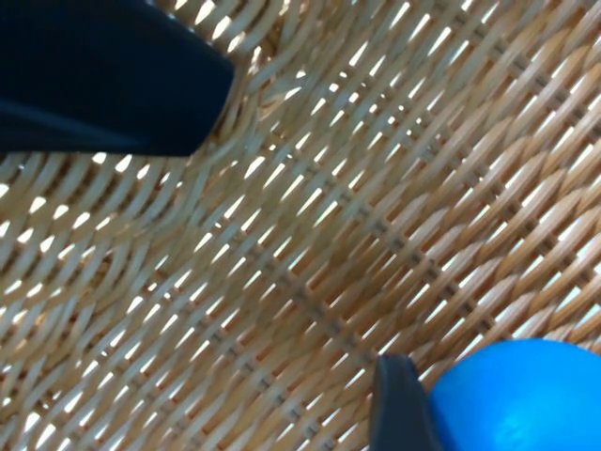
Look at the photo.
Q: Determine whether the ball near (x=516, y=399) is positioned farther from the camera than point (x=170, y=315). True or false?
A: false
Q: Depth to point (x=484, y=394), please. No need to be exact.
A: 10 cm
Q: does point (x=418, y=175) exceed 34 cm in distance from the camera
True or false?
A: false
Q: What is the depth value of point (x=541, y=419)? No need to be exact.
A: 10 cm
